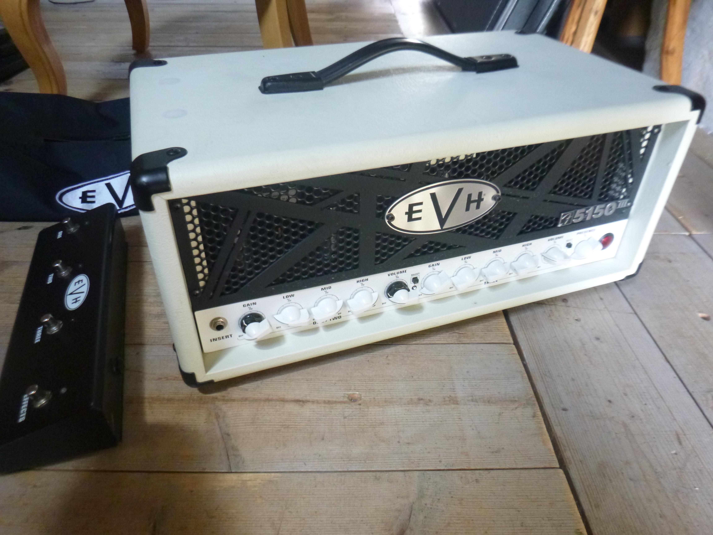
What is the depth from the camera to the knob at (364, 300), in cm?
53.3
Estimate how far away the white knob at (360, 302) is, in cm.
53.3
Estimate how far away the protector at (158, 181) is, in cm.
39.2
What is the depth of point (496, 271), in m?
0.57
